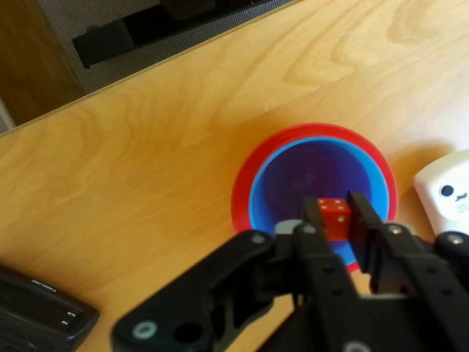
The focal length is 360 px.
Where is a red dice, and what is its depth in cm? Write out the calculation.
Position in the image: (335, 217)
Edge pixels: (332, 198), (342, 240)
Size in the image = √((342 - 332)² + (240 - 198)²) = 43 px
Real size ≈ 2.0 cm
Depth = focal length · real size / size in the image = 360 · 2.0 / 43 = 16.7 cm
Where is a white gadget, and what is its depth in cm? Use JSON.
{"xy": [462, 198], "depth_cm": 26.5}
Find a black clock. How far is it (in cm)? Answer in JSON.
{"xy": [25, 311], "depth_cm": 27.6}
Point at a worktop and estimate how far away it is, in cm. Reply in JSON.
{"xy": [169, 146], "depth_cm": 28.9}
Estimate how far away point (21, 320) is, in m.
0.27
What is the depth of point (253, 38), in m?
0.28
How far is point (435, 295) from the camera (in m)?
0.09
